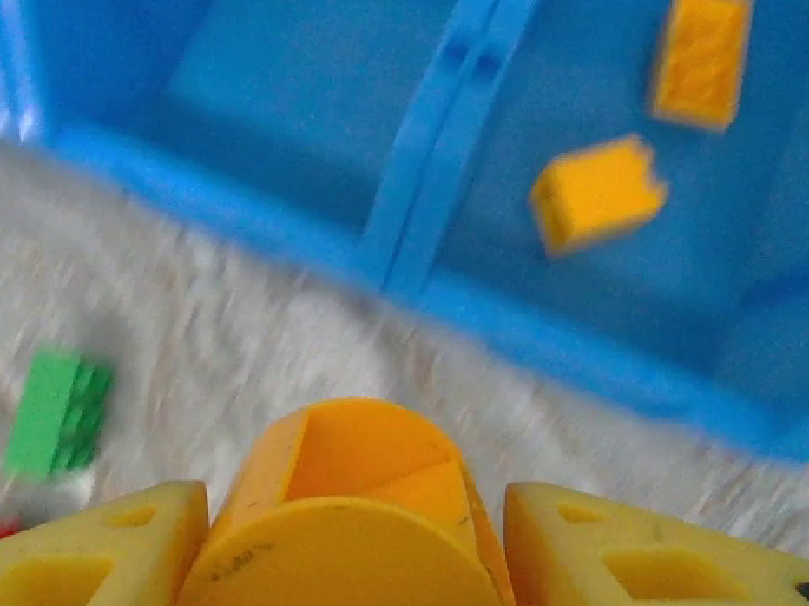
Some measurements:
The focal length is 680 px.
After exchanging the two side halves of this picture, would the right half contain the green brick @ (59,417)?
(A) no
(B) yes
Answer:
B
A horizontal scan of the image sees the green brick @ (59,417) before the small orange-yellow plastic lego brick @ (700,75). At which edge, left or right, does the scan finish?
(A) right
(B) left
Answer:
A
